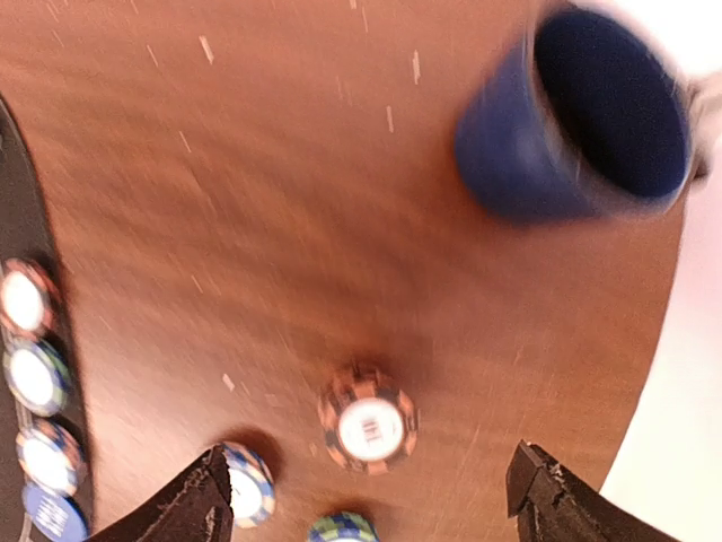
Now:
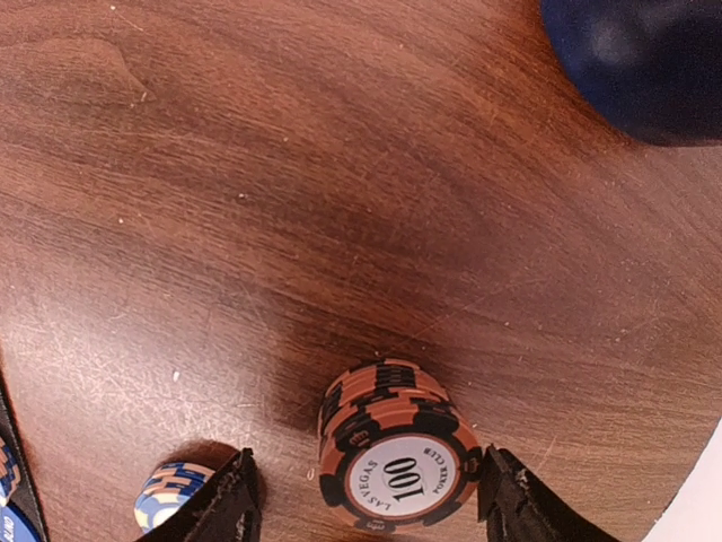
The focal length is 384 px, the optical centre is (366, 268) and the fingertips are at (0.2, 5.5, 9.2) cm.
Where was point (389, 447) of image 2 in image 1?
[362, 411]
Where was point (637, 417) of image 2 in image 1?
[544, 413]
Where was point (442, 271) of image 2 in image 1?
[392, 313]
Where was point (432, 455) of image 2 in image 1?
[387, 416]
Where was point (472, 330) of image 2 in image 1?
[413, 349]
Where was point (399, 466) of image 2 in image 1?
[368, 422]
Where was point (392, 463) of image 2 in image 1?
[364, 421]
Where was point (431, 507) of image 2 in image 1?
[389, 452]
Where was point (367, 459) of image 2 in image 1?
[350, 418]
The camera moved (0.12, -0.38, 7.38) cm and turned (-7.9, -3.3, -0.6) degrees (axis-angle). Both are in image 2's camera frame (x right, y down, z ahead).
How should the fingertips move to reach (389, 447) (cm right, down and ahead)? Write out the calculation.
In image 1: (362, 411)
Lens distortion: large, but it has little effect on this depth
With the camera's turn undone = (362, 411) rotated by (7.9, 3.3, 0.6) degrees = (383, 353)
Disparity in y = 353 - 447 = -94 px
Pixels from centre = 353 - 268 = 85 px
Depth = (focal length × move down - pixels from centre × move ahead) / disparity = (384 × (-0.38) - 85 × 7.38) / (-94) = (-145.92 - 627.3) / (-94) = -773.22 / (-94) = 8.2 cm
Right of the camera ≈ 0.5 cm
Down from the camera ≈ 4.2 cm
From the fingertips = (right, down, depth) - fingertips = (0.5, 4.2, 8.2) - (0.2, 5.5, 9.2) = (0.3, -1.3, -1.0) cm
Would the fingertips close on that exact spot? maybe
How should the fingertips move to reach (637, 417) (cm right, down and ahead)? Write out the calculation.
In image 1: (544, 413)
Lens distortion: too large to triangulate
Depth by eye ≈ 12.1 cm
Right of the camera ≈ 11.1 cm
Down from the camera ≈ 6.1 cm
From the fingertips = (right, down, depth) - fingertips = (11.1, 6.1, 12.1) - (0.2, 5.5, 9.2) = (10.9, 0.6, 2.9) cm
Would the fingertips close on that exact spot? no
